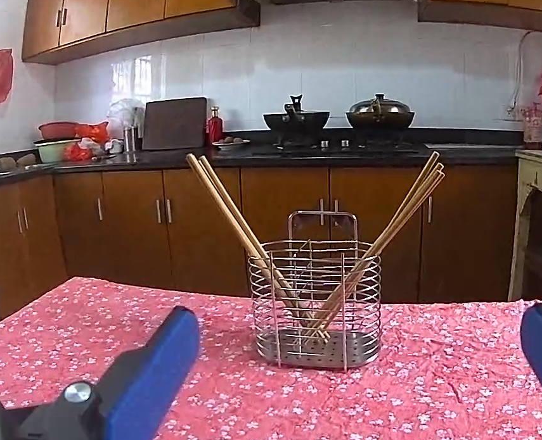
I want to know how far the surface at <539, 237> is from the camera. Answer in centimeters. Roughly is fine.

124 centimeters

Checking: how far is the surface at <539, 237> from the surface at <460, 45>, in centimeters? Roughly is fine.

109 centimeters

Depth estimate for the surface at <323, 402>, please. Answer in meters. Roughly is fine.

0.34 meters

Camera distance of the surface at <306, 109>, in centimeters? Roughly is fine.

198 centimeters

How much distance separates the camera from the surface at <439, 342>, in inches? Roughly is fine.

16 inches

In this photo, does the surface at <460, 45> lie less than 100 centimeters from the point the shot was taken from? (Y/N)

N

